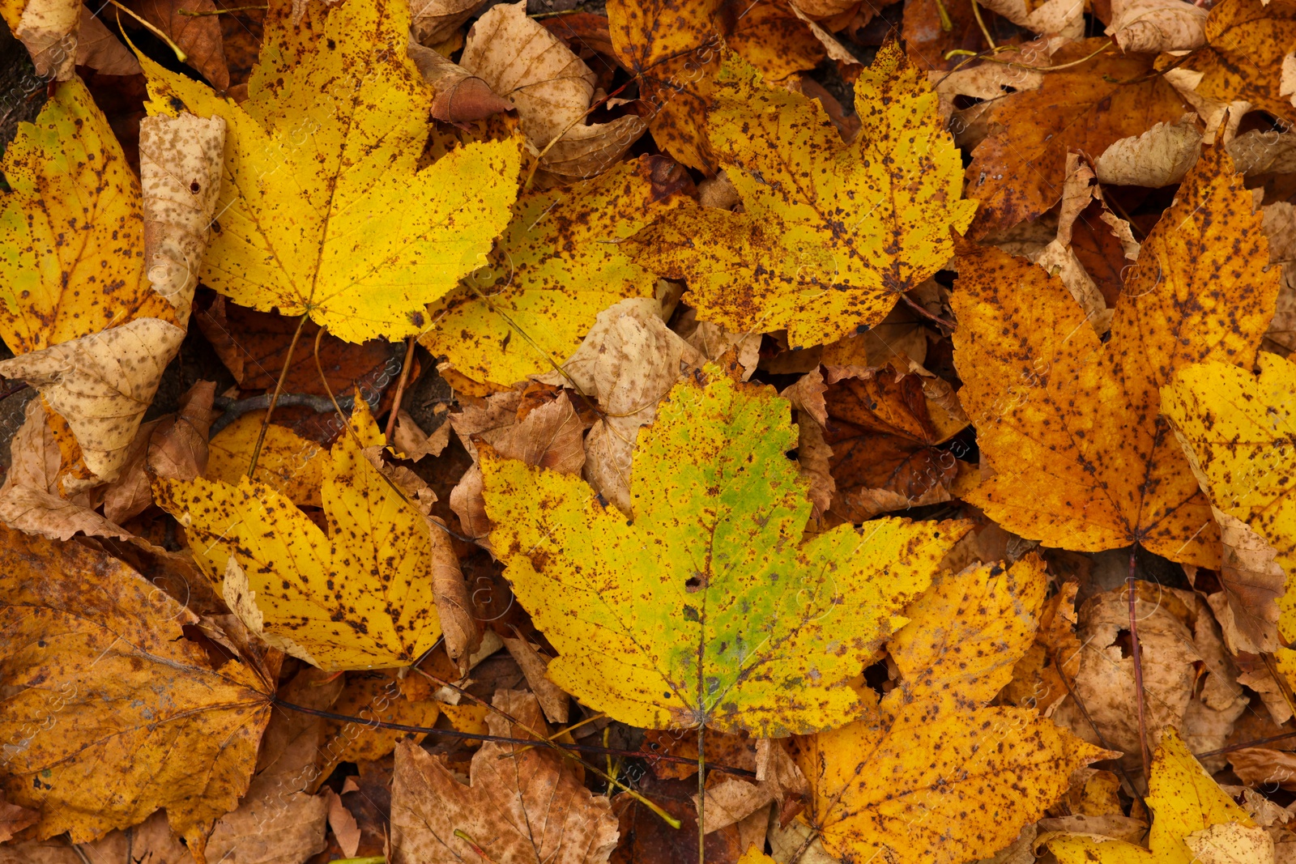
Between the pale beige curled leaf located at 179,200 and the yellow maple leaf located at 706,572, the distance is 6.8 in.
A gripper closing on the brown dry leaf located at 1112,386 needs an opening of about 3.8 in.
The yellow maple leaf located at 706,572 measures 4.2 in across.
